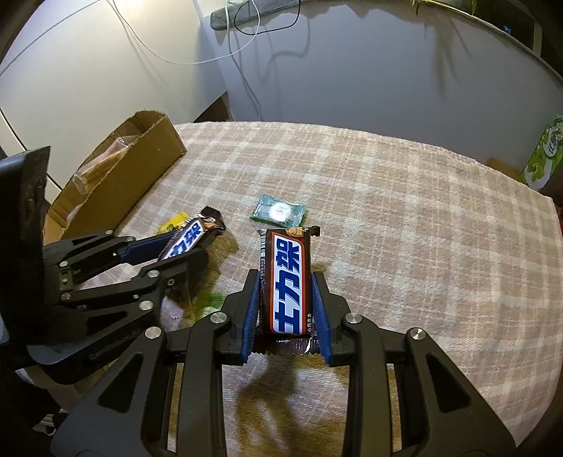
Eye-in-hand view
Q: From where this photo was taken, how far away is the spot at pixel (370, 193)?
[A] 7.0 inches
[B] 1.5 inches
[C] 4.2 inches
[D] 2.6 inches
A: A
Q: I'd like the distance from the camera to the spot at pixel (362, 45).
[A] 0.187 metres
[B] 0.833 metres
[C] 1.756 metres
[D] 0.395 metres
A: D
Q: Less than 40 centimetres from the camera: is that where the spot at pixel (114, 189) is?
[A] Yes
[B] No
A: A
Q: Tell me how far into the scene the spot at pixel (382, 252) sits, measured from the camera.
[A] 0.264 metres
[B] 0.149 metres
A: B
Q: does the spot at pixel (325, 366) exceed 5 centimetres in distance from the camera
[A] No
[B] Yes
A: B
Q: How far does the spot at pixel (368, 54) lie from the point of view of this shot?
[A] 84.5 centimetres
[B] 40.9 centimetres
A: B
